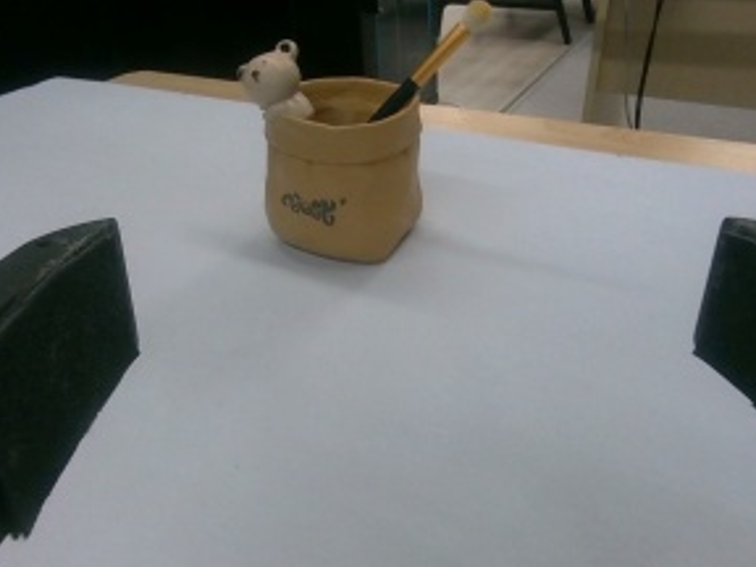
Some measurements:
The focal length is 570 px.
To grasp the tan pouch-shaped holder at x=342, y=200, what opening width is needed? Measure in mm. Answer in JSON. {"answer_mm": 74}
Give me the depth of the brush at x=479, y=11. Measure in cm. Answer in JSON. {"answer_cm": 26.0}
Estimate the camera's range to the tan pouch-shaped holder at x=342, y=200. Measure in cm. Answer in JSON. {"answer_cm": 27.6}
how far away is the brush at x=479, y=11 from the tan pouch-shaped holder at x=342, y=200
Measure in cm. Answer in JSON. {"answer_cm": 10.7}
